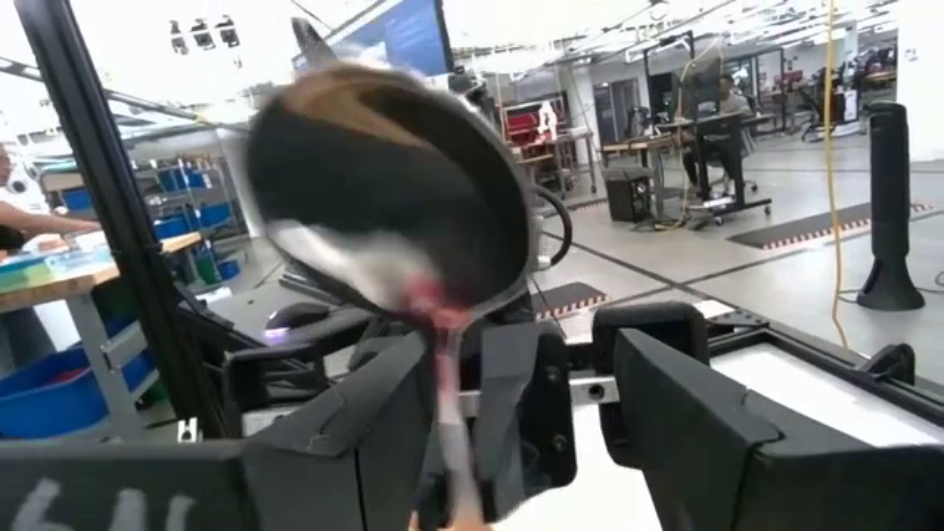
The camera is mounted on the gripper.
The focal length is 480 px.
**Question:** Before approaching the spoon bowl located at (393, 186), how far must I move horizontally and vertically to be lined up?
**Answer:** left by 24 millimeters, then up by 40 millimeters

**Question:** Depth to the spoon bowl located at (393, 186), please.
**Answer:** 80 millimeters

